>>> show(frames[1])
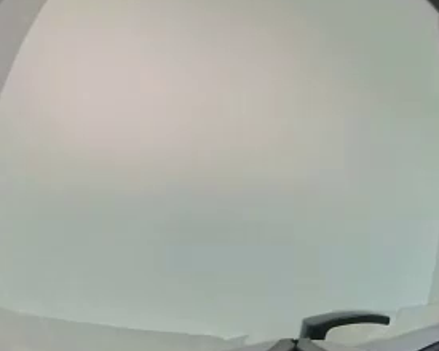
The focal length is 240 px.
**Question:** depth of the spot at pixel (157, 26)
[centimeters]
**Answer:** 23.5

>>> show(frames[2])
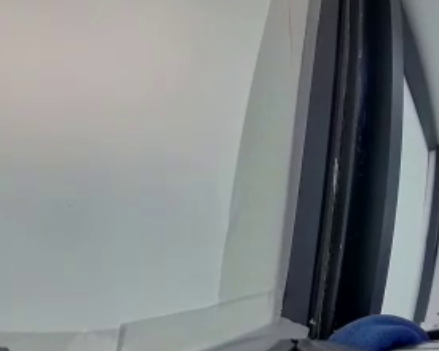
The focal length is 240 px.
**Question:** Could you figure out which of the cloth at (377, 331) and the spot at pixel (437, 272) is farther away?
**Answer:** spot at pixel (437, 272)

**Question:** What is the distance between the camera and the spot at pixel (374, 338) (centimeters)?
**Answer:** 13.0

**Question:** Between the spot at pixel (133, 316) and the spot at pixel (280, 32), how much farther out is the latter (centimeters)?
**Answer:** 11.7

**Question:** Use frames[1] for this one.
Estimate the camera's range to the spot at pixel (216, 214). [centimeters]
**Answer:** 22.2

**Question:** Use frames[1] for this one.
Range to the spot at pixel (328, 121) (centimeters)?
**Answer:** 26.9

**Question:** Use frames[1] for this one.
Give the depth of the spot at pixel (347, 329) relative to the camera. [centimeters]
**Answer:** 23.3

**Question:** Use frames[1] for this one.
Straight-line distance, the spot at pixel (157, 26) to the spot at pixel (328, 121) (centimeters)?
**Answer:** 20.9

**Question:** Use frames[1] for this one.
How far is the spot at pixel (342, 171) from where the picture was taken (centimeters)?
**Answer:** 26.4

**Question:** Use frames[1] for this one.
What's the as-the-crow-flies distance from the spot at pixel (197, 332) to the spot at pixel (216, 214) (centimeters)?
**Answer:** 11.3

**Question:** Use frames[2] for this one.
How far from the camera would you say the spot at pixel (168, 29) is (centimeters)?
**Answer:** 20.8

